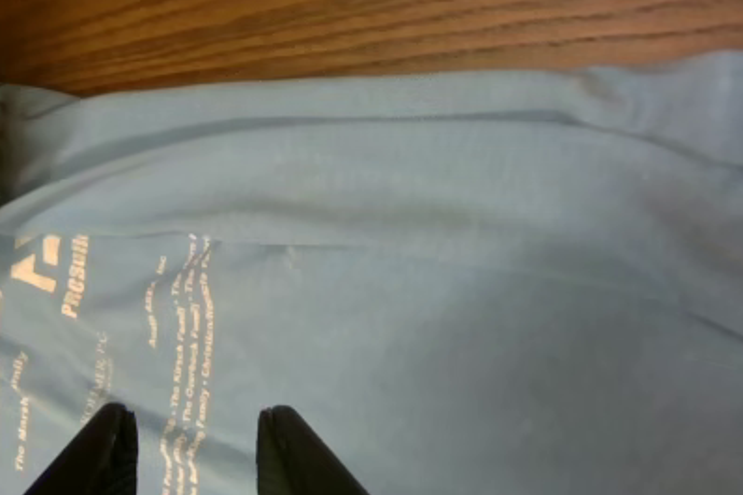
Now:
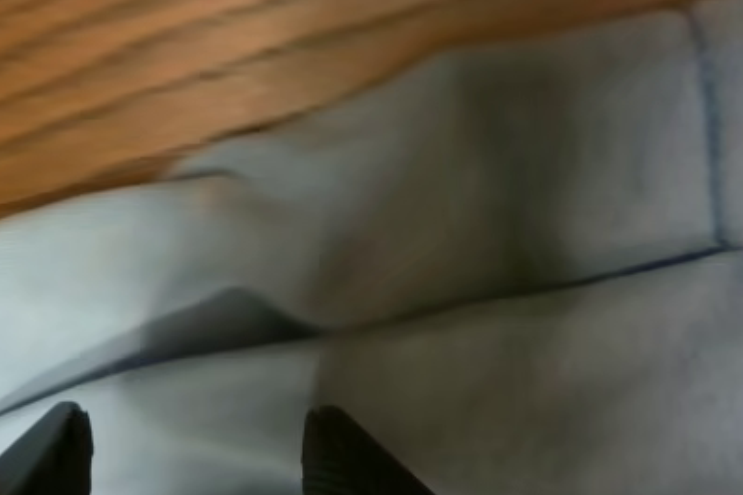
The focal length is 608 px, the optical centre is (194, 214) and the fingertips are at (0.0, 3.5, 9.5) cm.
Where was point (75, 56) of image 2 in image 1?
[486, 22]
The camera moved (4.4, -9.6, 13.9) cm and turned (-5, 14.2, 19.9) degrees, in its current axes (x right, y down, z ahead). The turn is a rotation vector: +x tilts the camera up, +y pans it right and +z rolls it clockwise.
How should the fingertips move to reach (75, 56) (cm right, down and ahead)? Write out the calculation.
Same point in image 1: (486, 22)
Lens distortion: small
With the camera's turn undone = (486, 22) rotated by (5, -14.2, -19.9) degrees = (241, -83)
Disparity in x = 241 - 75 = 166 px
Pixels from centre = 241 - 194 = 47 px
Depth = (focal length · move right - pixels from centre · move ahead) / disparity = (608 · 4.4 - 47 · 13.9) / 166 = (2675.2 - 653.3) / 166 = 2021.9 / 166 = 12.2 cm
Right of the camera = (x - centre x) · depth / focal length = (75 - 194) · 12.2 / 608 = -2.4 cm
Down from the camera = (y - centre y) · depth / focal length = (56 - 214) · 12.2 / 608 = -3.2 cm
Offset = (right, down, depth) - fingertips = (-2.4, -3.2, 12.2) - (0.0, 3.5, 9.5) = (-2.4, -6.7, 2.7) cm
Would the fingertips close on that exact spot? no
